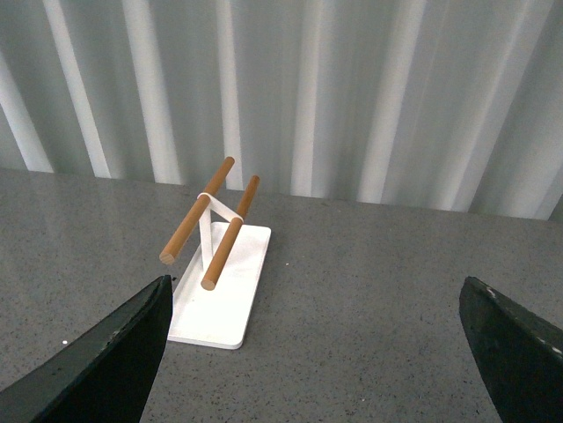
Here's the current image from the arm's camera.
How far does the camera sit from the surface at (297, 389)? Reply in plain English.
Roughly 15 inches.
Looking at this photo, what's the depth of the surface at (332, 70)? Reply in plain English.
24 inches from the camera.
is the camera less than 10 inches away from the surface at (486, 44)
Nope
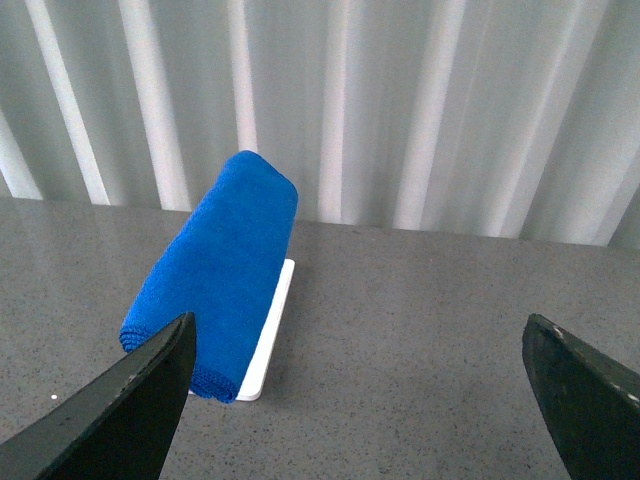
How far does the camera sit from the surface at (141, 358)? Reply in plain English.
Roughly 3 inches.
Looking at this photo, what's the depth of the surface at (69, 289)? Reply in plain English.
22 inches from the camera.
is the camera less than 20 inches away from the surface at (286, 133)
Nope
